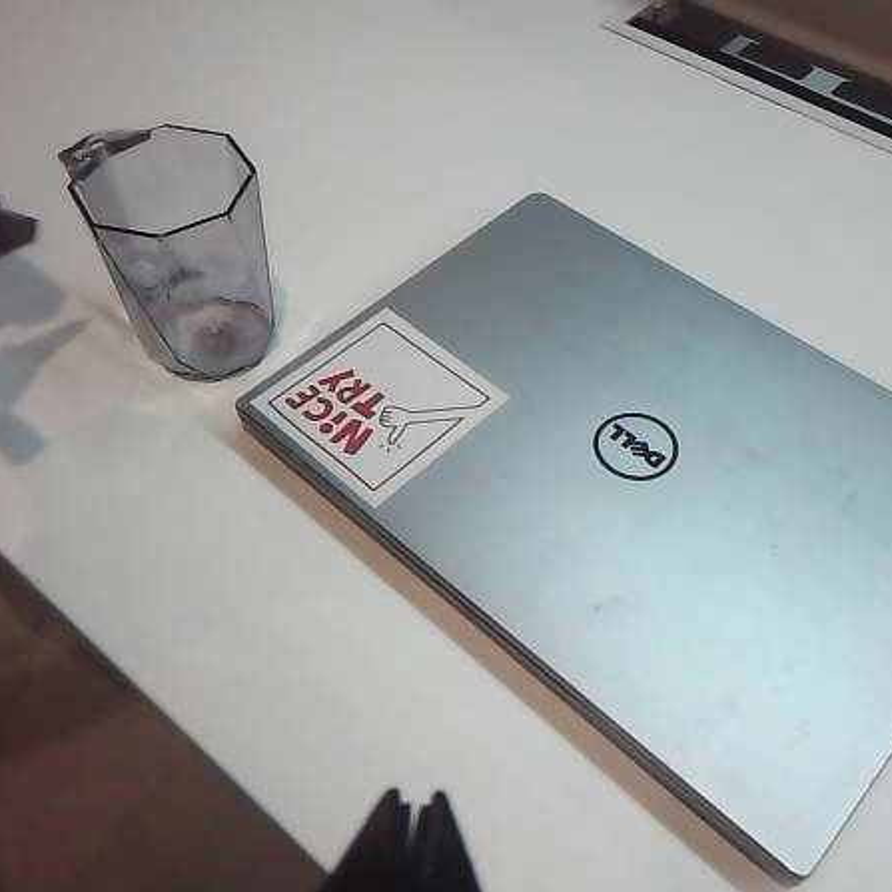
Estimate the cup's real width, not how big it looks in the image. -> 7.4 cm
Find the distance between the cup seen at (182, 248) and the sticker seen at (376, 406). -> 11.1 cm
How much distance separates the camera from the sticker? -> 44.2 cm
